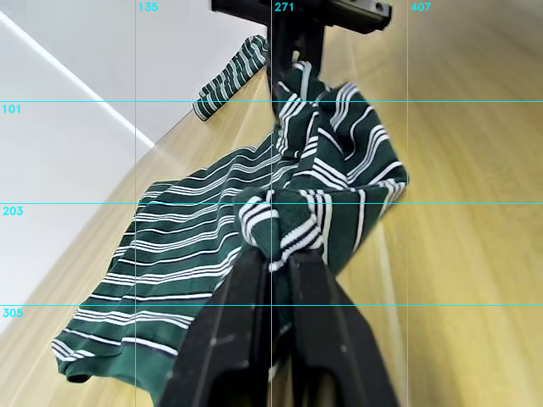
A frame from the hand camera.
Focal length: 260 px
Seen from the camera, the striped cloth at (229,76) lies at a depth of 61.3 cm.
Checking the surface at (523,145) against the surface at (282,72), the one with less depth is the surface at (523,145).
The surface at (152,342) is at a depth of 15.8 cm.
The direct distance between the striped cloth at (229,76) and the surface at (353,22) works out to 49.0 cm.
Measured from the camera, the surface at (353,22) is 19.6 cm away.
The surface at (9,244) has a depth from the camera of 55.8 cm.
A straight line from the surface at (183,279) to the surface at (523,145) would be 20.9 cm long.
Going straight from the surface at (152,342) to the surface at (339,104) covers 19.6 cm.
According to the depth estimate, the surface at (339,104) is 17.6 cm from the camera.
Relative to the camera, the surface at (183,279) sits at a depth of 18.8 cm.
